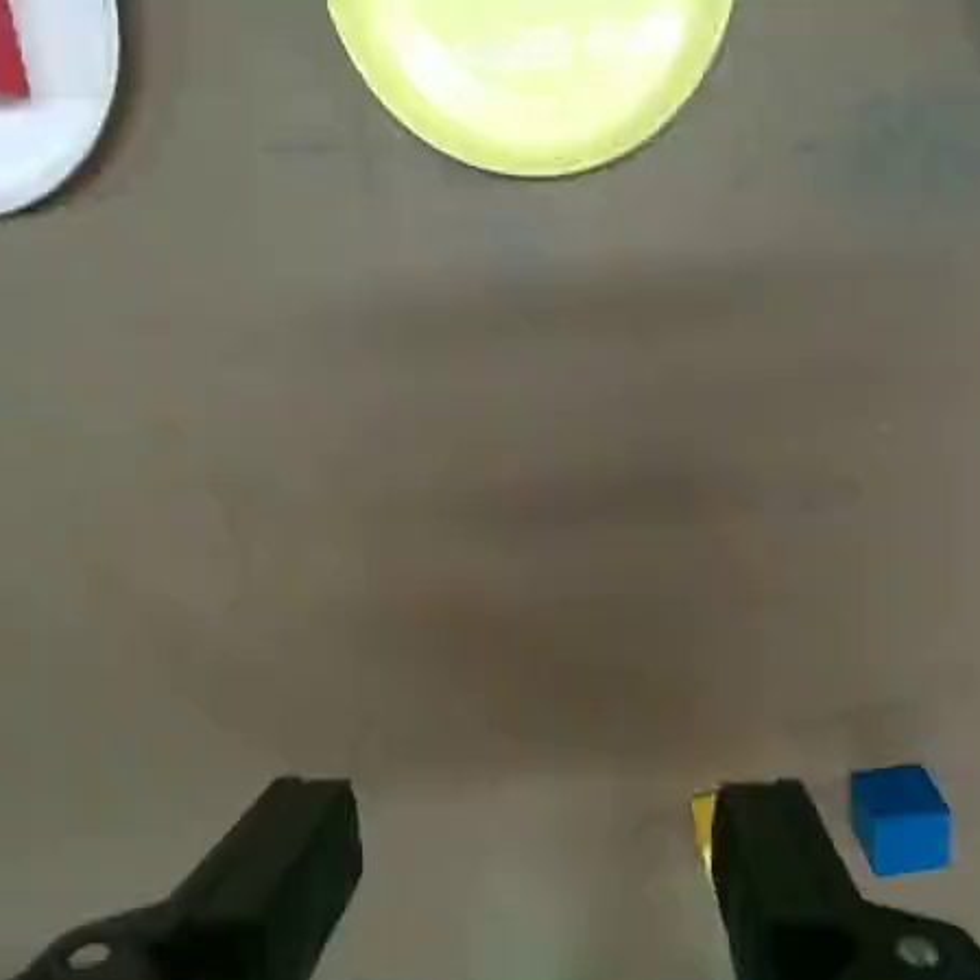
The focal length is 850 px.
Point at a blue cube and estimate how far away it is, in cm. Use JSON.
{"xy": [902, 823], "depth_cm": 53.2}
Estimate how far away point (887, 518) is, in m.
0.50
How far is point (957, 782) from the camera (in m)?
0.58
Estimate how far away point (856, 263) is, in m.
0.45
